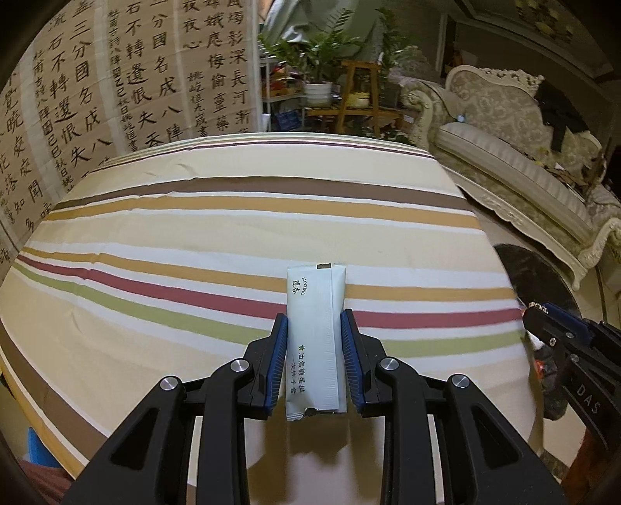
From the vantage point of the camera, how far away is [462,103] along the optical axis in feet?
4.431

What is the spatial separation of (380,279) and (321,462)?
125mm

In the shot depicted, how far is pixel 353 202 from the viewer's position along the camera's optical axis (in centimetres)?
22.8

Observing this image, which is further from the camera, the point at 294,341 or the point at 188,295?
the point at 188,295

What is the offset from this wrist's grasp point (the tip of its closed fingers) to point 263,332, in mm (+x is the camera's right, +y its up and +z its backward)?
(-30, -8, -7)

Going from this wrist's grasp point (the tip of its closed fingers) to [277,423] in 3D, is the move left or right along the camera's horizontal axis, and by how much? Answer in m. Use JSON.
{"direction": "left", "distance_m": 0.018}

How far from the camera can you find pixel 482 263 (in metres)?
0.176

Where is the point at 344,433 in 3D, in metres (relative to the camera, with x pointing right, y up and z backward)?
(0.016, -0.087, -0.098)

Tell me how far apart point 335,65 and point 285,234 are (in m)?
1.262

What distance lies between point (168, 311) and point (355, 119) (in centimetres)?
134.0

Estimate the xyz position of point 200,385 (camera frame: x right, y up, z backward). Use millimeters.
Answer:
(-41, -45, -70)

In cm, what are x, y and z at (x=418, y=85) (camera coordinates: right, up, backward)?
(68.8, 115.4, -112.6)

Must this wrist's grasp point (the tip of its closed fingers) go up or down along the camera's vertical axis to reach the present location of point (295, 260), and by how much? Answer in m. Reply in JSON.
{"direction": "up", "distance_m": 0.036}

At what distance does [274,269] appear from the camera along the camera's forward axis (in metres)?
0.171

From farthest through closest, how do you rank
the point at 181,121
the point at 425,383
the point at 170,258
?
1. the point at 181,121
2. the point at 170,258
3. the point at 425,383

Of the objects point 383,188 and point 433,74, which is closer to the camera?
point 383,188

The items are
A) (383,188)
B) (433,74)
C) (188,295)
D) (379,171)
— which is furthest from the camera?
(433,74)

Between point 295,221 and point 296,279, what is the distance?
8.2 centimetres

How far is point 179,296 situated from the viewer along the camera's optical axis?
0.151 meters

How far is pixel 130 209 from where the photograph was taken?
0.226 metres

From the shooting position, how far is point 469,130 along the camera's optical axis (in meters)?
1.101

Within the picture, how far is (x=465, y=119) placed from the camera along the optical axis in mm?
1389

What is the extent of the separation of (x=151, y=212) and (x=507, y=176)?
62.93 inches

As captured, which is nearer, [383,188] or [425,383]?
[425,383]

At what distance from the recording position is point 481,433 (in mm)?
44

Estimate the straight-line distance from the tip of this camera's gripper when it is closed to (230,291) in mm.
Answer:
65

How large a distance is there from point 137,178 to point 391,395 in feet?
1.370
